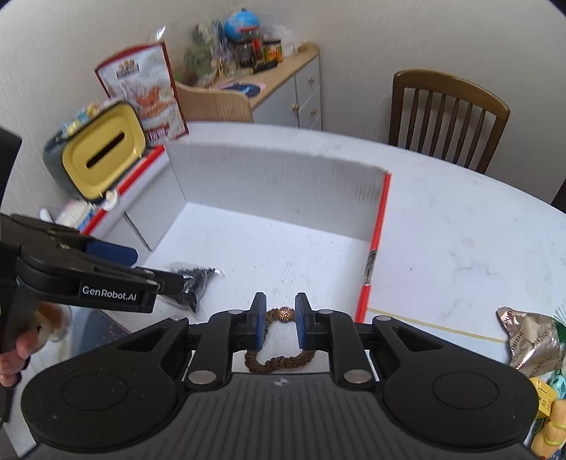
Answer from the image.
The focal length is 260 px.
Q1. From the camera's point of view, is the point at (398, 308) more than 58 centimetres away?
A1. no

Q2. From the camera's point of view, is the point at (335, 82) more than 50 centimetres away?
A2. yes

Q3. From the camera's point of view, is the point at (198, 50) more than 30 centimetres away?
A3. yes

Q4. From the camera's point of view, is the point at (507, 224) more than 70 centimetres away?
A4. no

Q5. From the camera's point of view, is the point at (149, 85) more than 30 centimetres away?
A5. yes

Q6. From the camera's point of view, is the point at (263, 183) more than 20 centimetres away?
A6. yes

